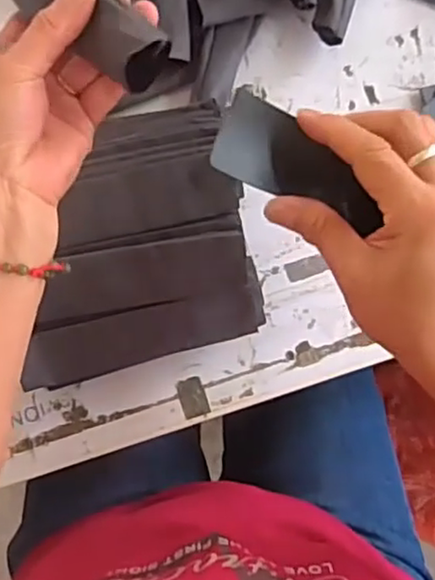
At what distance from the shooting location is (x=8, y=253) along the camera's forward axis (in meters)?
0.340

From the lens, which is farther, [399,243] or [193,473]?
[193,473]

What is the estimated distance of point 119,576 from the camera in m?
0.384

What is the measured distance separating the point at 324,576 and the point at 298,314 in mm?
231

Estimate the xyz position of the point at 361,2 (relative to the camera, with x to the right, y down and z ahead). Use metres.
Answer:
(0.128, -0.256, 0.614)

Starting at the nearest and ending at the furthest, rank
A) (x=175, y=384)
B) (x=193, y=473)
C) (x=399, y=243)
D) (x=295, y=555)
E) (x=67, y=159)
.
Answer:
(x=399, y=243) → (x=67, y=159) → (x=295, y=555) → (x=175, y=384) → (x=193, y=473)

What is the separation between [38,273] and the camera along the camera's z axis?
1.147 ft

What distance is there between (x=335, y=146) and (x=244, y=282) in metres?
0.166

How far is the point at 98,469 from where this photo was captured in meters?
0.600

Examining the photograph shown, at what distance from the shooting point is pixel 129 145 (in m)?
0.493

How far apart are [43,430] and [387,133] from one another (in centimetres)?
36.2

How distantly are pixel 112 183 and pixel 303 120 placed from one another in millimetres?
180

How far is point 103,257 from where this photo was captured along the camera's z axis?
1.558ft

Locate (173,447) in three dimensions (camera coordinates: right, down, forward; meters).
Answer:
(-0.043, 0.153, 0.626)

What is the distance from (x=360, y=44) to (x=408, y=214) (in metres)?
0.341

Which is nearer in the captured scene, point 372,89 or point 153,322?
point 153,322

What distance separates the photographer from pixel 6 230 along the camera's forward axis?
339 millimetres

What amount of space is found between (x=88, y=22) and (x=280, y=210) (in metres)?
0.138

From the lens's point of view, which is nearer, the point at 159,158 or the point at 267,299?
the point at 159,158

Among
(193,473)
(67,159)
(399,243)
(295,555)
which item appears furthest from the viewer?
(193,473)

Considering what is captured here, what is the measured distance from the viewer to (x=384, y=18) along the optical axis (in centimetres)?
61.1

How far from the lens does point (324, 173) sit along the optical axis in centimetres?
36.9

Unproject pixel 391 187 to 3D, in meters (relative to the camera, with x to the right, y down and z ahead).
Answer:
(0.082, -0.048, 0.322)
